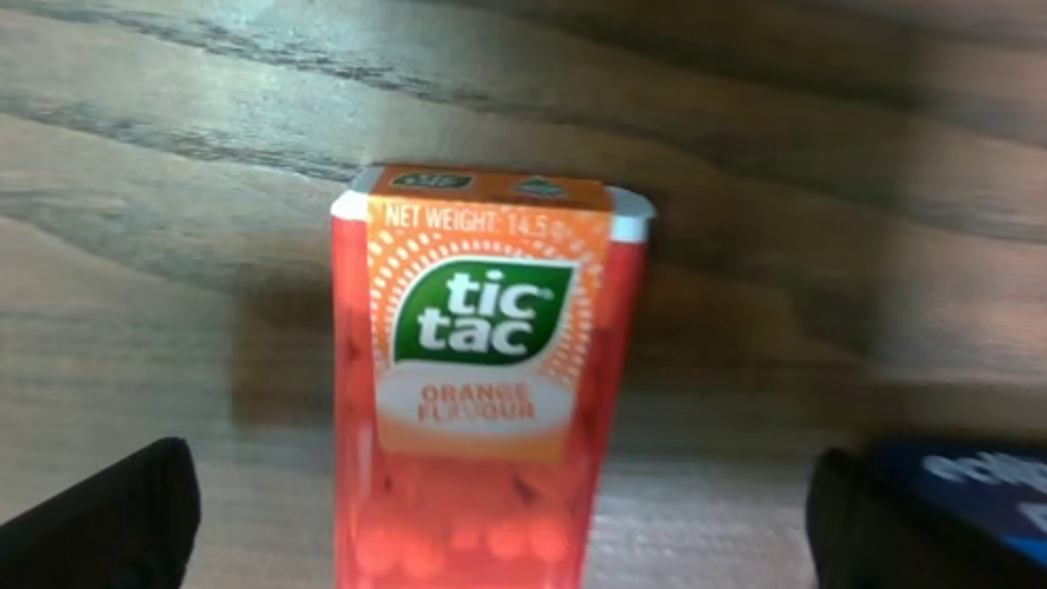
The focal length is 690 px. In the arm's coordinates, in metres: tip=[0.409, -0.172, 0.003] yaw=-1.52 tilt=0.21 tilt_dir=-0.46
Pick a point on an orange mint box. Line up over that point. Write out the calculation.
Orange mint box: at (484, 391)
Where the gripper would land: (489, 489)
Error right in the picture ≈ -0.001 m
Error up in the picture ≈ 0.019 m
Picture right, in the arm's axes = (cos(yaw), sin(yaw)) = (cos(-1.52), sin(-1.52)) = (0.051, -0.999)
Picture up, in the arm's axes = (-sin(yaw), cos(yaw)) = (0.999, 0.051)
Move = error right * picture right + error up * picture up = -0.001 * (0.051, -0.999) + 0.019 * (0.999, 0.051) = (0.019, 0.002) m
Goal = tip + move = (0.409, -0.172) + (0.019, 0.002) = (0.428, -0.170) m
Distance to move = sqrt(0.019^2 + 0.002^2) = 0.019 m
Lined up before the move (within 0.02 m)? 0.019 < 0.02, so yes
